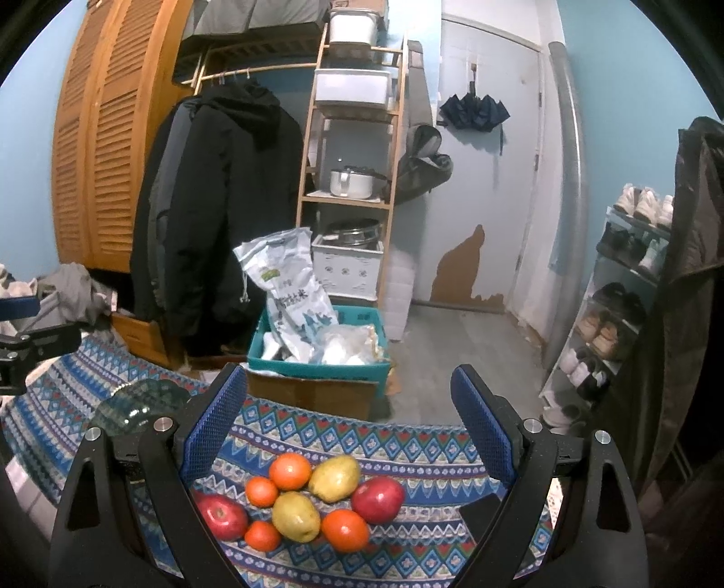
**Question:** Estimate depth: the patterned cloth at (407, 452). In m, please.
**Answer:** Approximately 0.403 m.

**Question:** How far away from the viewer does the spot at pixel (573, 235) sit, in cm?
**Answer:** It's 106.0 cm away.

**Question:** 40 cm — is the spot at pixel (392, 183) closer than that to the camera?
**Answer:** No

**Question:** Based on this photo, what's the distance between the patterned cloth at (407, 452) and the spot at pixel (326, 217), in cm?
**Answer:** Approximately 94.9 cm.

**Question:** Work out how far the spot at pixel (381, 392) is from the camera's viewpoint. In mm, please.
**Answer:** 697 mm.

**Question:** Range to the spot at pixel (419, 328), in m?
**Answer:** The depth is 1.518 m.

